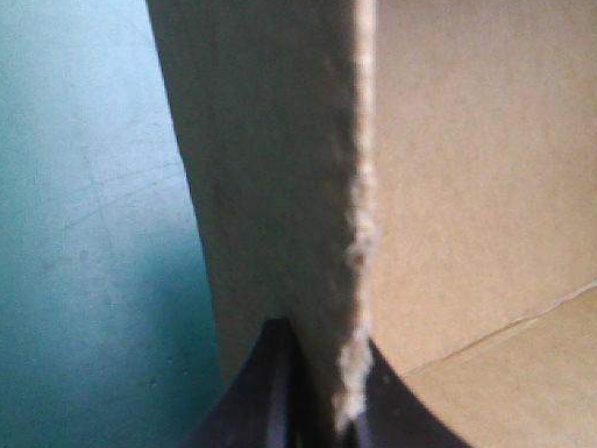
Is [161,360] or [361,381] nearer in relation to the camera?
[361,381]

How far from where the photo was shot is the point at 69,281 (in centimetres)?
30.1

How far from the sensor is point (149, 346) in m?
0.306

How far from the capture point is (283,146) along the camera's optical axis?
93 millimetres

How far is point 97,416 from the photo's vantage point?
291 mm

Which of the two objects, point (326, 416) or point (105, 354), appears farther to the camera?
point (105, 354)

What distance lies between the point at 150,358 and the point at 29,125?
140 millimetres

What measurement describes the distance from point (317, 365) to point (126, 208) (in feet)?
0.785

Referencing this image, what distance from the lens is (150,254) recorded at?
0.316m

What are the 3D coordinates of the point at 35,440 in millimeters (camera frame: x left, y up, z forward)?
(125, -103, 281)

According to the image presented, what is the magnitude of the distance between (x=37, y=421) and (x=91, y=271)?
0.075m

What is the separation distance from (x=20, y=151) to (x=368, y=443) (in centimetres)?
28.7

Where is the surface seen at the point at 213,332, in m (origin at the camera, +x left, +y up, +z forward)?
(0.046, -0.059, 0.318)

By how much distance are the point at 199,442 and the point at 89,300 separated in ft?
0.810

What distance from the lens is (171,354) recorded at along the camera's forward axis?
0.309m

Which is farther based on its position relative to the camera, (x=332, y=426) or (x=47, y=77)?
(x=47, y=77)

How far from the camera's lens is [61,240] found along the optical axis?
30.3 cm

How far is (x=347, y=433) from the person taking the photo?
0.274 ft

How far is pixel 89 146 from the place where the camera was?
12.52 inches

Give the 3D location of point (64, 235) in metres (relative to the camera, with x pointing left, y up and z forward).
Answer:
(0.122, -0.006, 0.304)
